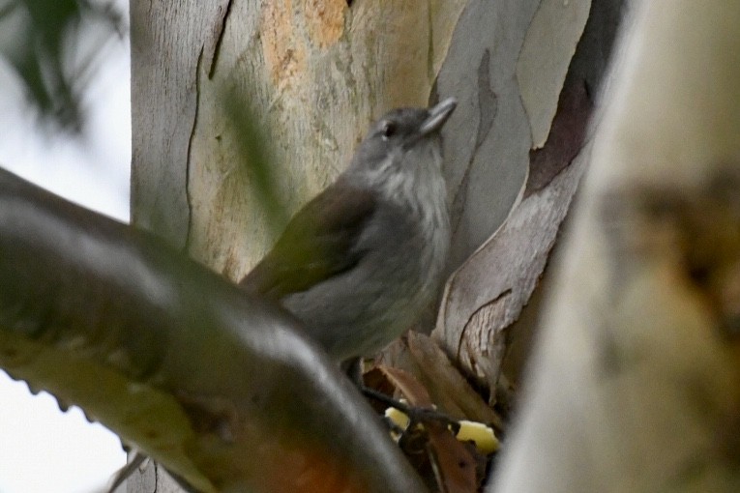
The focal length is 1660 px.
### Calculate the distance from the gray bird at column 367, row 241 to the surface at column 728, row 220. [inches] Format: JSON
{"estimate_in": 15.7}

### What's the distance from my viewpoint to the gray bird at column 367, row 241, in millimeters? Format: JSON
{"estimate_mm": 752}

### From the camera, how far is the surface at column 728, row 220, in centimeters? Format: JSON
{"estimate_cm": 36.1}

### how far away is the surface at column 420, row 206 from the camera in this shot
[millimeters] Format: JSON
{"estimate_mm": 775}

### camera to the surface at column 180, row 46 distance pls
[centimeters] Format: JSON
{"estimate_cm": 78.3}

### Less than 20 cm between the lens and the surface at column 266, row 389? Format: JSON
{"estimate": false}

